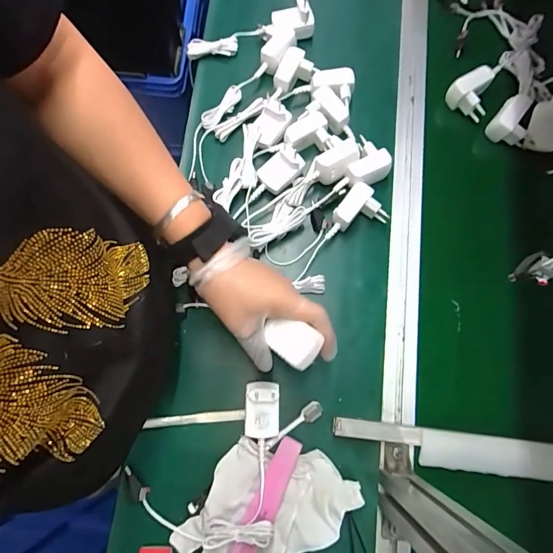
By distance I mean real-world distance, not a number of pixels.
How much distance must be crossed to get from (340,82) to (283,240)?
9.36 inches

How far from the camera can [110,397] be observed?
0.293 metres

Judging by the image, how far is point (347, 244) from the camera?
54.5cm

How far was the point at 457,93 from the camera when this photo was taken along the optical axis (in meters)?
0.571

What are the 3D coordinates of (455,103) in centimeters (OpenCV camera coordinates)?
(26.2, -25.3, 58.8)

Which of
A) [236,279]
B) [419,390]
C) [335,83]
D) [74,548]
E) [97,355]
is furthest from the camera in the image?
[74,548]

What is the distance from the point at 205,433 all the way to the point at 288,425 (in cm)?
10.0

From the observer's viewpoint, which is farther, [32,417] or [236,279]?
[236,279]

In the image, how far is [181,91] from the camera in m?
0.873

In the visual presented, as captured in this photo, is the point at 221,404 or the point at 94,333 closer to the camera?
the point at 94,333

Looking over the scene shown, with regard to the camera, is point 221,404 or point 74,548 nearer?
point 221,404

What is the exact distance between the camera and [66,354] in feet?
0.833

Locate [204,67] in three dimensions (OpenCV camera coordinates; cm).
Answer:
(-11.3, -32.6, 62.7)

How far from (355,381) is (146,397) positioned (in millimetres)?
253

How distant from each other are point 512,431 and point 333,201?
0.349 meters

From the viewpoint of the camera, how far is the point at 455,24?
63.4cm

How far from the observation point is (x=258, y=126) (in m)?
0.555

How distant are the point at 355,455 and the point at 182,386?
0.734 ft

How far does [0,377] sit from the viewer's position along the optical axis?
222mm

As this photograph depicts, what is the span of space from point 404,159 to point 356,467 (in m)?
0.421

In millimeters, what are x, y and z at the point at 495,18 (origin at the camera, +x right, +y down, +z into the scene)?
(343, -404, 629)

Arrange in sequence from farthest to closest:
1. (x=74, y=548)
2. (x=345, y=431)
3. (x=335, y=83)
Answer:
1. (x=74, y=548)
2. (x=335, y=83)
3. (x=345, y=431)

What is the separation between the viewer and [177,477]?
46.4 cm
